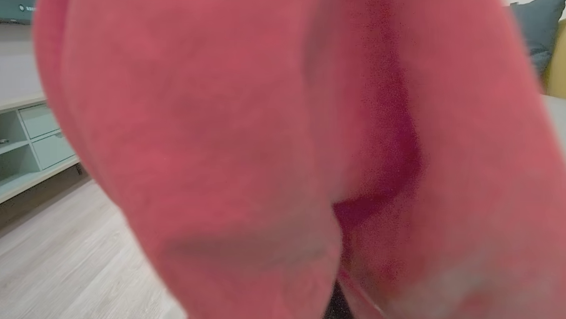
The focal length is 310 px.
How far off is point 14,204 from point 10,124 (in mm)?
484

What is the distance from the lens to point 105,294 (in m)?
0.870

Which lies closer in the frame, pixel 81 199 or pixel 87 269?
pixel 87 269

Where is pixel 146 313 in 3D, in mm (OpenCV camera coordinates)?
(-358, 405, 792)

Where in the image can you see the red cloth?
(287, 136)

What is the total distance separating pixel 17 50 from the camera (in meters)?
1.650

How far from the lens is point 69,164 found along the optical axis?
59.86 inches

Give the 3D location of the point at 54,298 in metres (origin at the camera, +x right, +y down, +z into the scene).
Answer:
(-0.667, 0.405, 0.867)

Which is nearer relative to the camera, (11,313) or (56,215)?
(11,313)

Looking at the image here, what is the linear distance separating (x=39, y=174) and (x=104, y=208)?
1.071ft

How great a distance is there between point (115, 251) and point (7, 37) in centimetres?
138.5

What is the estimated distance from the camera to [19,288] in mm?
924

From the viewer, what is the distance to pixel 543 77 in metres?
1.366

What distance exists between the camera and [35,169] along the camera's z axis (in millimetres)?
1387

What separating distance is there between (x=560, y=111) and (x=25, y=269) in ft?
5.949

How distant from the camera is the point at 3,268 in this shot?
1019 mm

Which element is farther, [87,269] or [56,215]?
[56,215]

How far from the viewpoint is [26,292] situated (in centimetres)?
89.9
